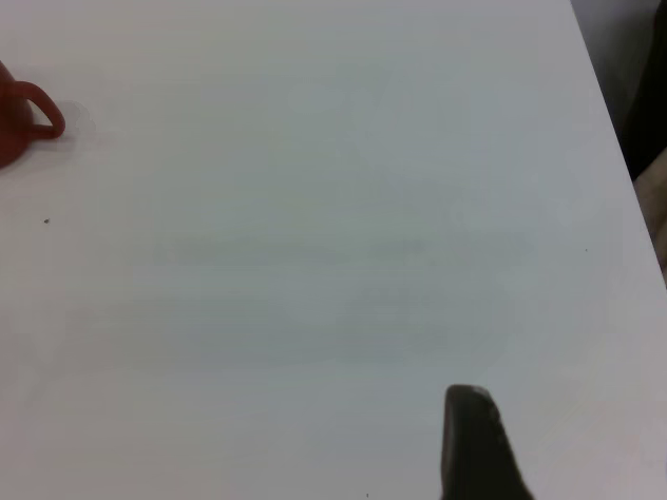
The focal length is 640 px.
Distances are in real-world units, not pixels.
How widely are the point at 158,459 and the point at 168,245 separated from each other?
16.5 cm

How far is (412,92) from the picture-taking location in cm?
58.7

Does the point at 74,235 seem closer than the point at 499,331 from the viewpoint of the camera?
No

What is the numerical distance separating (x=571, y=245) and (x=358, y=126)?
20.5 centimetres

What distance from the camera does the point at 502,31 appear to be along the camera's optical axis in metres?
0.63

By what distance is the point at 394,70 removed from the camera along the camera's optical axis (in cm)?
60.1

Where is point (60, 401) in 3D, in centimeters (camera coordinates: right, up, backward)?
(-18.6, -10.4, -44.0)

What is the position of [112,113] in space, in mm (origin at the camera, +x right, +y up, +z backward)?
(-198, 122, -578)

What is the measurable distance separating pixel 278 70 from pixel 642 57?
74.4cm

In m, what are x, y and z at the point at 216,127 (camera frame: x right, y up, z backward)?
(-0.103, 0.109, -0.568)

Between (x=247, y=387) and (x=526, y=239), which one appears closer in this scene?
(x=247, y=387)

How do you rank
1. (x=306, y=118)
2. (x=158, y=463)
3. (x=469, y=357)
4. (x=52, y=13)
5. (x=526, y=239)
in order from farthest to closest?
(x=52, y=13), (x=306, y=118), (x=526, y=239), (x=469, y=357), (x=158, y=463)

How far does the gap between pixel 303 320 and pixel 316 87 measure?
9.29 inches

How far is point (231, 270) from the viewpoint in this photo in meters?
0.49

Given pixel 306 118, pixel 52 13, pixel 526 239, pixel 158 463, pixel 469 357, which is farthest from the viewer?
pixel 52 13

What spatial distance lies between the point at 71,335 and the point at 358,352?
0.21m

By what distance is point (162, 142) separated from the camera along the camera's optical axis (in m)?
0.56

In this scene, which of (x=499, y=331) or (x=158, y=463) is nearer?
(x=158, y=463)

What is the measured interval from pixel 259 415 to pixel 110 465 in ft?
0.33

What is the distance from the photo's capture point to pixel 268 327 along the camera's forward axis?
0.47 meters

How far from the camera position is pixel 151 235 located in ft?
1.67

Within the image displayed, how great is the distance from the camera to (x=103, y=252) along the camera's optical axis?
0.50 meters

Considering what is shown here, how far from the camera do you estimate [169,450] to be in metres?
0.42
